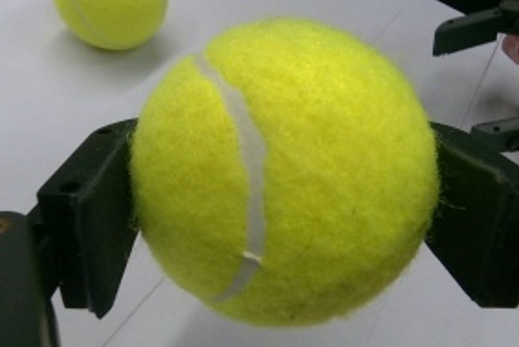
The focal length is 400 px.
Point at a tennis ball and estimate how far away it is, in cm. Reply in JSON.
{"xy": [285, 173], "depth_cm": 7.4}
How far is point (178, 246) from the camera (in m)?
0.084
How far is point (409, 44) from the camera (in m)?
0.349
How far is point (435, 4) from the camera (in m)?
0.408
